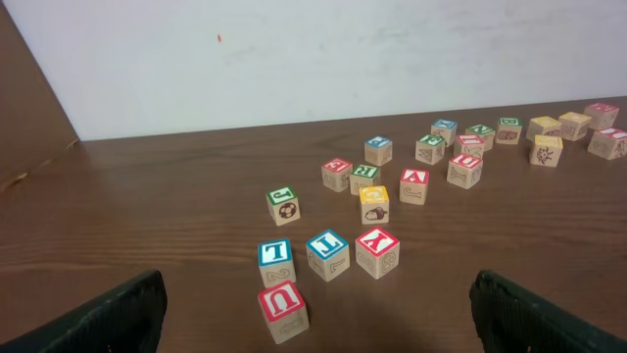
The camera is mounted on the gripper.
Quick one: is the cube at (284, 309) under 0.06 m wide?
yes
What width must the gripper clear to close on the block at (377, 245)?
0.041 m
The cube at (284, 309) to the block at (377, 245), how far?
0.100 m
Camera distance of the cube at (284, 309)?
0.242 m
